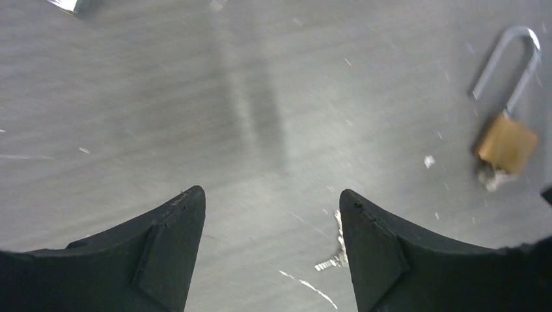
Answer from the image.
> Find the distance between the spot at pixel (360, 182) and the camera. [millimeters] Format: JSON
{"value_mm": 269}
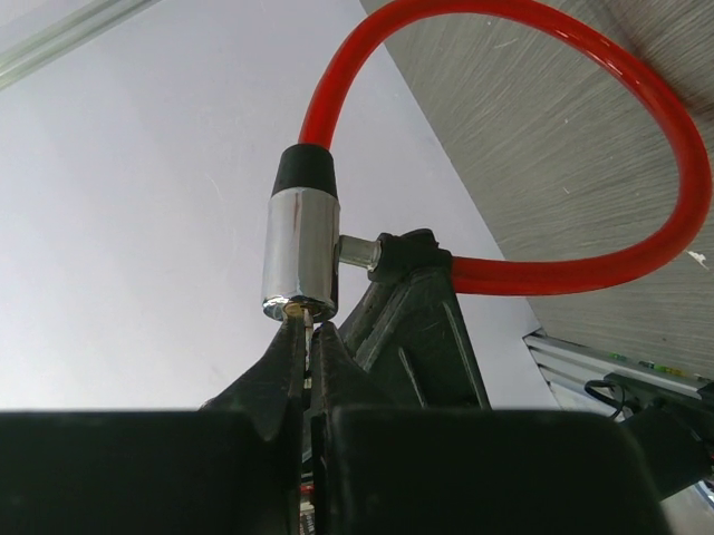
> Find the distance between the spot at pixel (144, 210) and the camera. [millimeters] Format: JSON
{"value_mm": 682}
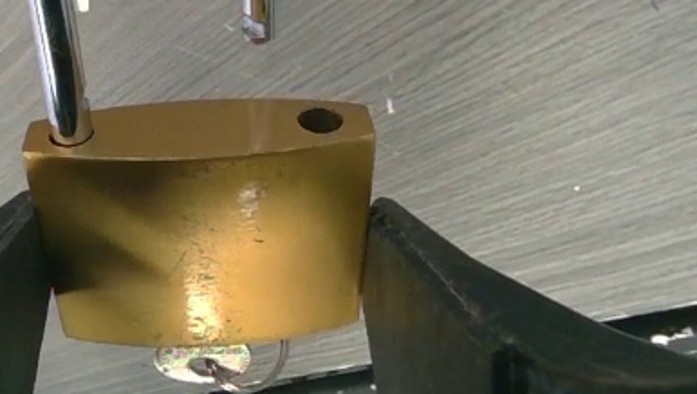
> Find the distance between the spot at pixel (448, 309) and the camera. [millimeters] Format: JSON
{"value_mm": 98}
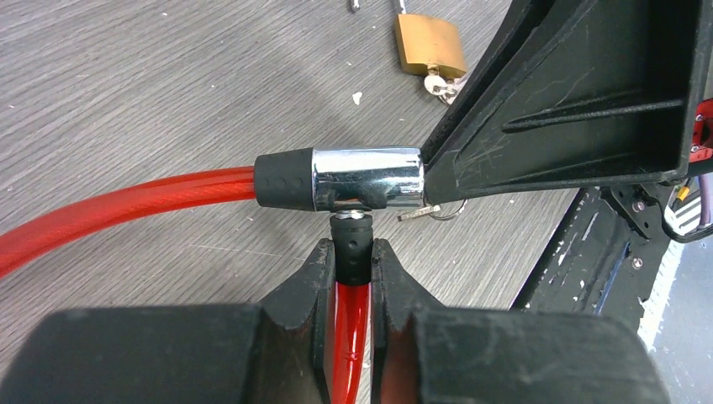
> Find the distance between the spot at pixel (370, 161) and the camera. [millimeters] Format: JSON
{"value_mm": 125}
